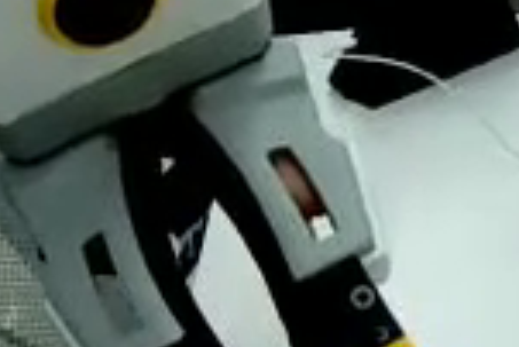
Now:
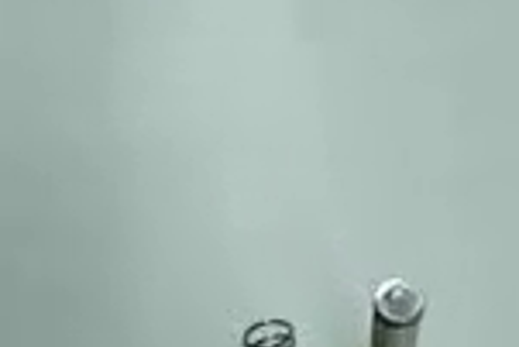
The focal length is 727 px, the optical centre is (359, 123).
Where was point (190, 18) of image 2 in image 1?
[508, 254]
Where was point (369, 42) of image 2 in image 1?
out of view
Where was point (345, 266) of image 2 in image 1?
out of view
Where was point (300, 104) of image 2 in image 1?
out of view
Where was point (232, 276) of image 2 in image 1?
out of view
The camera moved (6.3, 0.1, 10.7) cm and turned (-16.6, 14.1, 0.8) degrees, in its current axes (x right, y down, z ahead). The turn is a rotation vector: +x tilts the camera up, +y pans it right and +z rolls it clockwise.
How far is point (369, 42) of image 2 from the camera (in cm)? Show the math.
Same point in image 1: out of view, so can't triangulate
Depth by eye ~ 33.3 cm
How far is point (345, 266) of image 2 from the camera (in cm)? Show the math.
Same point in image 1: out of view, so can't triangulate
Depth by eye ~ 23.8 cm
